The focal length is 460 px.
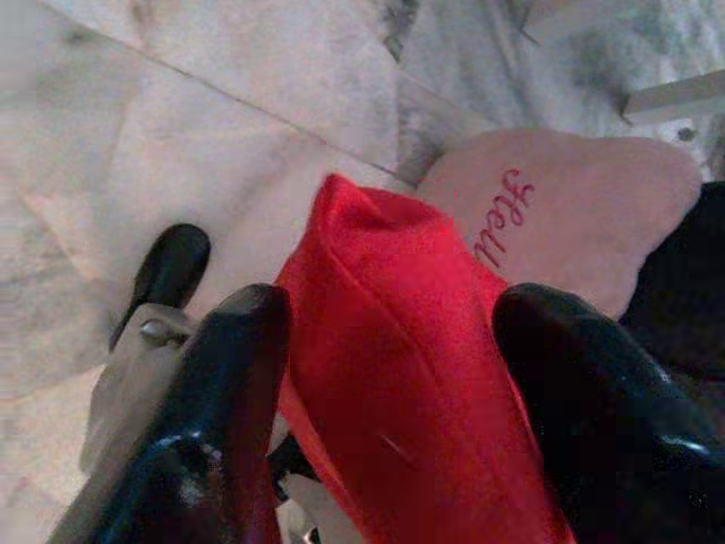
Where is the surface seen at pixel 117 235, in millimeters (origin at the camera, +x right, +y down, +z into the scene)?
(-305, -44, 562)

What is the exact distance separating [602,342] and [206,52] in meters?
0.619

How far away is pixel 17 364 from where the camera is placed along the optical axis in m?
0.544

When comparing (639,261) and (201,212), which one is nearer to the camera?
(639,261)

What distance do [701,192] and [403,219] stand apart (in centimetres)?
56.6

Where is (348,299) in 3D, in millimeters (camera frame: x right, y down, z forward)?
(-3, 6, 93)

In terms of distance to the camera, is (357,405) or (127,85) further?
(127,85)

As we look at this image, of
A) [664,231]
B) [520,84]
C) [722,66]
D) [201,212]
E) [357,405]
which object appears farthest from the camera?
[722,66]

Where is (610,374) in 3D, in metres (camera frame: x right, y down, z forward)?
(0.035, 0.015, 0.064)

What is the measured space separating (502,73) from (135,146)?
572 mm

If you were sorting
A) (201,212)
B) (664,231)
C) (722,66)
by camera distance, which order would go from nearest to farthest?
(664,231) → (201,212) → (722,66)

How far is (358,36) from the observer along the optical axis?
643 millimetres

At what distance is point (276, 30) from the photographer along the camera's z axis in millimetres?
597

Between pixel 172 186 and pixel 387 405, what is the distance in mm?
564

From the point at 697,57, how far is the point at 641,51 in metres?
0.168

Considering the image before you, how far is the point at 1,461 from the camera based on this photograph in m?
0.553

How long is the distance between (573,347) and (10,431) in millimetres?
690

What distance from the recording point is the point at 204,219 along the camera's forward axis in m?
0.600

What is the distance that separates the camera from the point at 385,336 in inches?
3.50

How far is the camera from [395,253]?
0.323 feet

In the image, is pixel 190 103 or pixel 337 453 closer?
pixel 337 453

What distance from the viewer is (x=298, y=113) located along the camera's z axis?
0.627 metres

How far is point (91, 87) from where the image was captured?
0.524 meters
